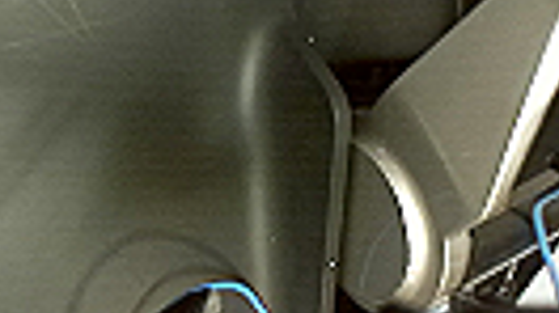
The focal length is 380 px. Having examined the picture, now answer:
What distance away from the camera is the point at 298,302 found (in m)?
0.248

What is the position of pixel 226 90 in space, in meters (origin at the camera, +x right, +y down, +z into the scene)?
(-0.028, -0.035, 0.201)

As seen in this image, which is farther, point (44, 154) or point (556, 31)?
point (44, 154)

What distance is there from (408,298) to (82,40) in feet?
0.663

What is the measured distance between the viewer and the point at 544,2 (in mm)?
140

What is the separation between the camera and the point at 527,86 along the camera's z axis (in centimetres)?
14.9

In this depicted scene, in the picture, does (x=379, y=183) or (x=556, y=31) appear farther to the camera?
(x=379, y=183)

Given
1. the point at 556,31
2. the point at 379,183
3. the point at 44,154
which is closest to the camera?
the point at 556,31

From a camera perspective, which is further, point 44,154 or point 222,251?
point 222,251

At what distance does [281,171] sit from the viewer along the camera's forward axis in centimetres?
21.6

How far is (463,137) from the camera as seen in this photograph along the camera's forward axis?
0.564 ft

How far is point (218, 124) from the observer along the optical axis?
20.3 cm

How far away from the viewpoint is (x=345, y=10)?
0.901ft

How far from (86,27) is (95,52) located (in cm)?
1.1

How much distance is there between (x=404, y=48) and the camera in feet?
1.010

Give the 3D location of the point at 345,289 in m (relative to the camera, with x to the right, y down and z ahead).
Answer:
(0.041, 0.084, 0.241)

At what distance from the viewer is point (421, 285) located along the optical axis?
7.69 inches

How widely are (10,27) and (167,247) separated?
126 mm

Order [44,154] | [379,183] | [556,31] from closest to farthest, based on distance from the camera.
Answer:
1. [556,31]
2. [44,154]
3. [379,183]

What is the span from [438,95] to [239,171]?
10.9 centimetres

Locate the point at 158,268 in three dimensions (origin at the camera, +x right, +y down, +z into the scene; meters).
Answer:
(-0.066, 0.062, 0.205)

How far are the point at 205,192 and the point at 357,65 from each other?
15.7 centimetres
